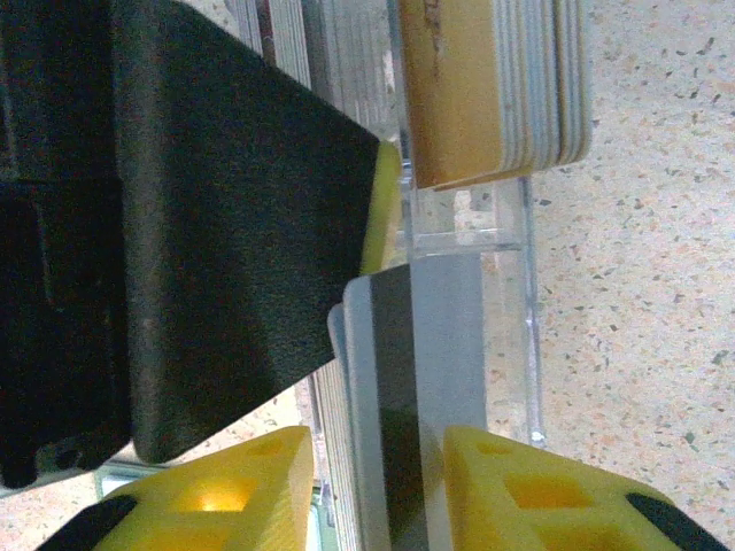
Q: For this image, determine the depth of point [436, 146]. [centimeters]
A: About 9cm
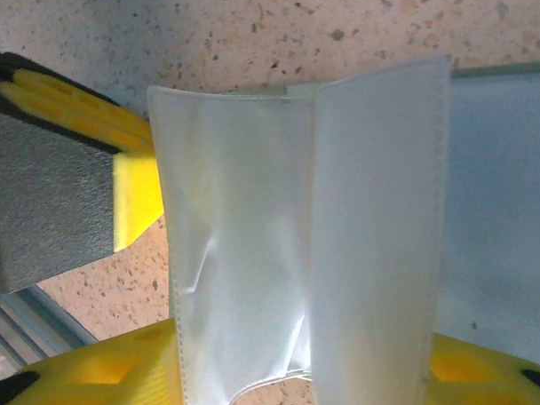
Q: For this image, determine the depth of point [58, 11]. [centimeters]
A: About 17cm
